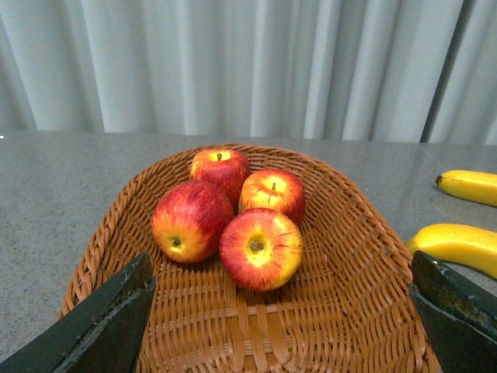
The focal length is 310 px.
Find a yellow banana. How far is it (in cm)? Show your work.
Pixel: (460, 244)
Opposite edges: (451, 261), (462, 224)
Size in the image = √((462 − 451)² + (261 − 224)²) = 39 px
True size ≈ 4.0 cm
Distance from the camera = focal length × true size / size in the image = 310 × 4.0 / 39 = 31.8 cm
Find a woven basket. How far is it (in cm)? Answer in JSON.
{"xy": [344, 316], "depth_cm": 24.8}
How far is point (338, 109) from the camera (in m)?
0.64
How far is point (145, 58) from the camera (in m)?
0.60
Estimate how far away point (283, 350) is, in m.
0.22
